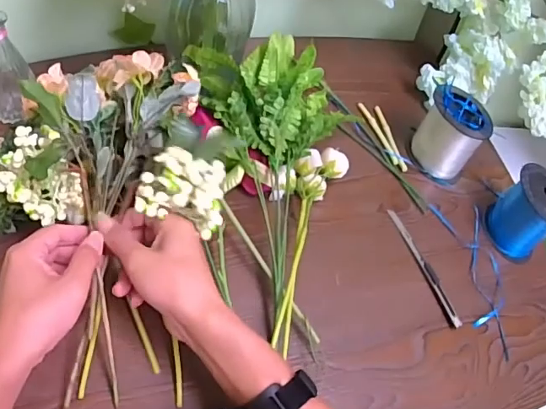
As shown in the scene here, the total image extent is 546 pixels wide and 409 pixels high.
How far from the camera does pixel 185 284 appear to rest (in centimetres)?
39.5

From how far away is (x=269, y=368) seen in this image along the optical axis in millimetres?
382

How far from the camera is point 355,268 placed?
57.1 centimetres

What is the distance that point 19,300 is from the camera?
0.349m

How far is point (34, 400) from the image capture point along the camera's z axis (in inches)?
15.87

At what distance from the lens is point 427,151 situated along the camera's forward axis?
2.266 ft

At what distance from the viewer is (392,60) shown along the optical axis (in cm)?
85.2
